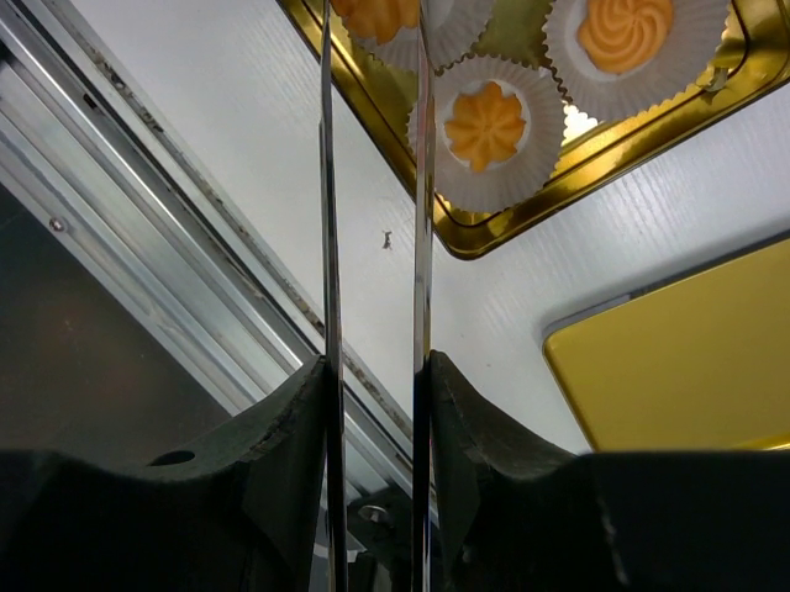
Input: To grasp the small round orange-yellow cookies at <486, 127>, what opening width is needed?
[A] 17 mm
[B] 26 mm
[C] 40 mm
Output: [C]
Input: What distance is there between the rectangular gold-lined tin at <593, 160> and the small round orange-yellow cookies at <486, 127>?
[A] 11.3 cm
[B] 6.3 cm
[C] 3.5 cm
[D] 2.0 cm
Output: [B]
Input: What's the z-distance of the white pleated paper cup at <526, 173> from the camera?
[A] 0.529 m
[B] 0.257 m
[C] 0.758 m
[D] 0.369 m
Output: [B]
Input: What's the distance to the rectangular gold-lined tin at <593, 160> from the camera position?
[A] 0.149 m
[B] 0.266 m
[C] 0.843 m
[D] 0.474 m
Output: [B]
